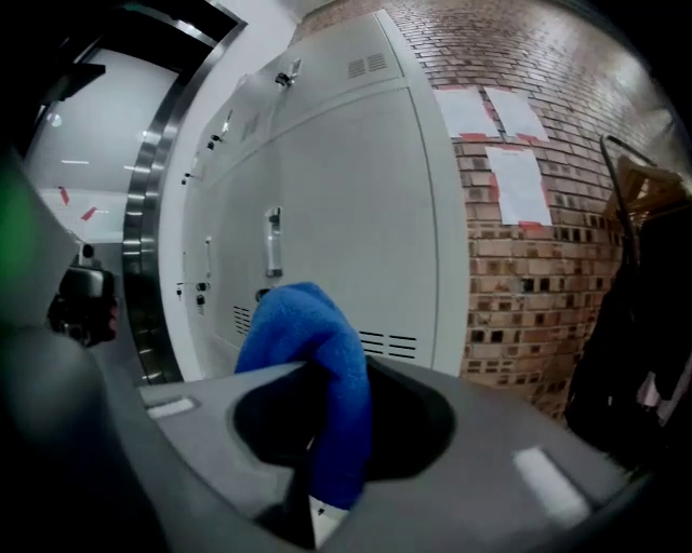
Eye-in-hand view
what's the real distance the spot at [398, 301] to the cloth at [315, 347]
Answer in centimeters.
11.2

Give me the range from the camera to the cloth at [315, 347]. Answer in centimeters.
8.1

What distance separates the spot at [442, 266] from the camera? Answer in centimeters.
14.6

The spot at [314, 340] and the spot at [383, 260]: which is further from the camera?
spot at [383, 260]

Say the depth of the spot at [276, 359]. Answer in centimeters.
8.0

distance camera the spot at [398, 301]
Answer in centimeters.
16.7

